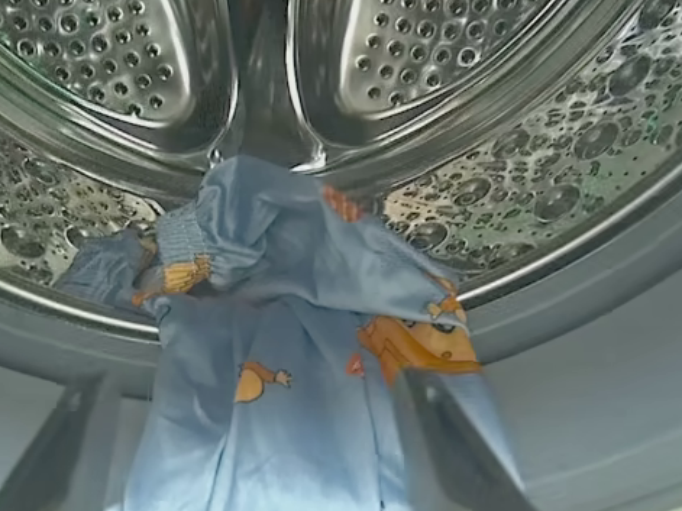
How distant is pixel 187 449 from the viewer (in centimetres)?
16.1

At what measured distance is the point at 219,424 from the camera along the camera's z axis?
0.165 meters

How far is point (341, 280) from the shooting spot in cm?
19.8

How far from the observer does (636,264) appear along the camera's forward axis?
0.190 meters

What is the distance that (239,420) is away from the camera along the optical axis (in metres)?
0.165

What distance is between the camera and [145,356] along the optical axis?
20.6cm

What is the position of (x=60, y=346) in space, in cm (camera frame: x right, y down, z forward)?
(-8.3, 2.7, 19.9)

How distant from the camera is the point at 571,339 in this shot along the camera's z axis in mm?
184

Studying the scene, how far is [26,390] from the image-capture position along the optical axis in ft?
0.605

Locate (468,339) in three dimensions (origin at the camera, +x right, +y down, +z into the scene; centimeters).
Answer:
(3.2, 2.2, 18.8)

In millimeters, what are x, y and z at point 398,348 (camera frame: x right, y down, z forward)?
(15, 24, 188)

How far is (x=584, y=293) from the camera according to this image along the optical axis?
193mm
